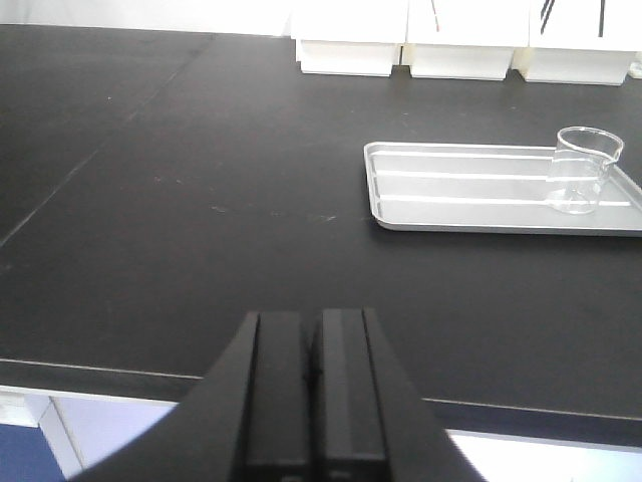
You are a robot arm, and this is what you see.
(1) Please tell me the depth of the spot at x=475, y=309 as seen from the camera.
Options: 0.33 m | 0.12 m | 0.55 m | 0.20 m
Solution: 0.33 m
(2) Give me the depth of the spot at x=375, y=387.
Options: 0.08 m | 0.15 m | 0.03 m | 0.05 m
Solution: 0.08 m
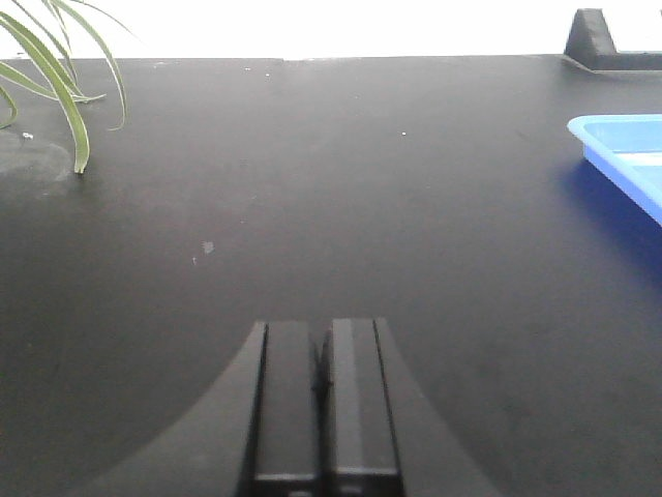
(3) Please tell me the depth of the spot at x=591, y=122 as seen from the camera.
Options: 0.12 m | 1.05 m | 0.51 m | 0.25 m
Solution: 0.51 m
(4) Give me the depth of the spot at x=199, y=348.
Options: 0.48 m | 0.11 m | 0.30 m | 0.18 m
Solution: 0.30 m
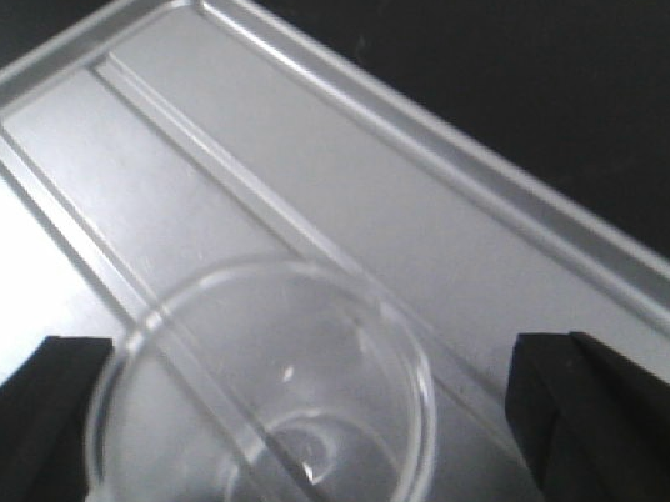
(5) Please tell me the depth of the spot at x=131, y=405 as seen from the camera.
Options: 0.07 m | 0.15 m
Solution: 0.15 m
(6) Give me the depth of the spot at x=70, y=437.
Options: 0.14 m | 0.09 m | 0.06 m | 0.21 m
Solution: 0.09 m
